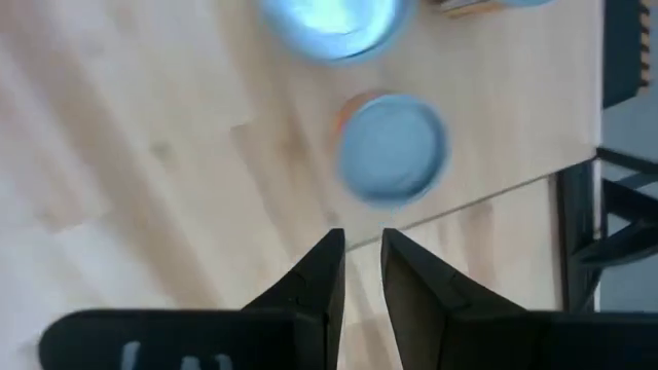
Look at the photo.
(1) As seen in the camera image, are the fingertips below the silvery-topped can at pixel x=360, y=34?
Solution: yes
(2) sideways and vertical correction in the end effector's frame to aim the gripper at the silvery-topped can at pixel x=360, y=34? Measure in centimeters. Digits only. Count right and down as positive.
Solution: 0.6, -7.2
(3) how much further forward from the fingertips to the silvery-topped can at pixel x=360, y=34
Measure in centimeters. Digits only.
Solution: 13.1
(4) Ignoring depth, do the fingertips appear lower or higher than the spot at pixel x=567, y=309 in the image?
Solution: higher
